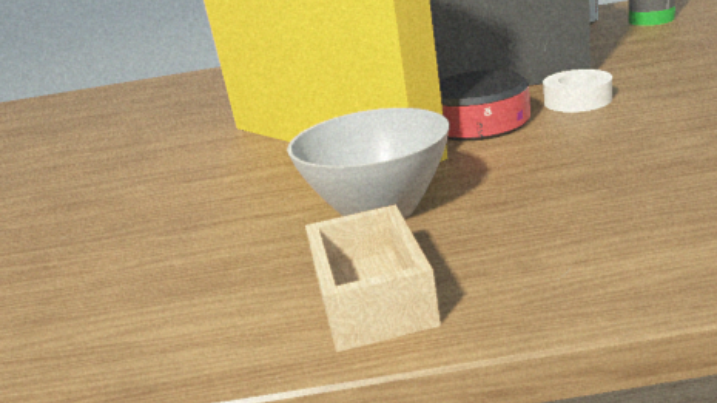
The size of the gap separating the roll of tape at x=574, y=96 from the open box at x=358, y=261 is 250 mm.
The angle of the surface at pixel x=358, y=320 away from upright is 0°.
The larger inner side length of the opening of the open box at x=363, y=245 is 66 mm.
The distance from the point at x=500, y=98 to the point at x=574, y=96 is 77 mm.
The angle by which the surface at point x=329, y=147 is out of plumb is 24°.
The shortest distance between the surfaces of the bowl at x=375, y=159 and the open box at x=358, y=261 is 19 mm.
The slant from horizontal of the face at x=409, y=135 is 65°.
